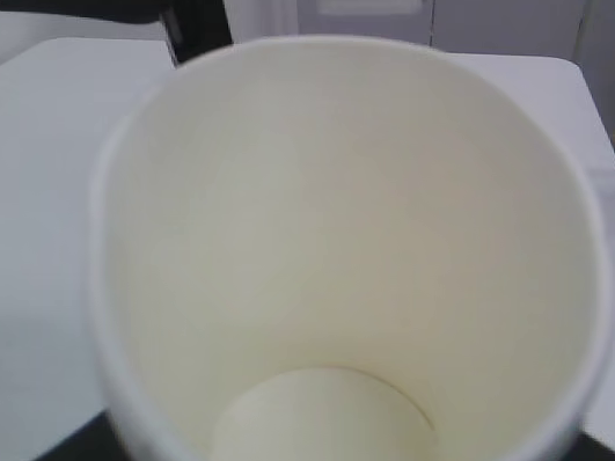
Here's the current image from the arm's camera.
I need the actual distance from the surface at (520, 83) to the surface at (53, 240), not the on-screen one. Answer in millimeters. 390 mm
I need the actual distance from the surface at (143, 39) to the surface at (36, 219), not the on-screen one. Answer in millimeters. 330 mm
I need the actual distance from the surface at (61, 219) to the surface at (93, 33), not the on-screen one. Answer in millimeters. 405 mm
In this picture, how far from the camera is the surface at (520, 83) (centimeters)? 49.2 cm
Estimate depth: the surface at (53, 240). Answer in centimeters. 34.0 cm
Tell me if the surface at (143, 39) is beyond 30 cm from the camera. yes
